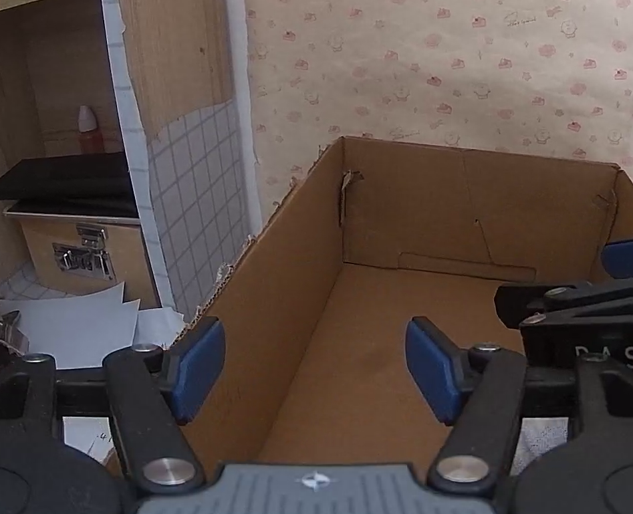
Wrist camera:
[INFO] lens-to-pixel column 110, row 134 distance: 40.0 cm
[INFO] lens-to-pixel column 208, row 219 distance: 36.3 cm
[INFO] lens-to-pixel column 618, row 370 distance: 8.4 cm
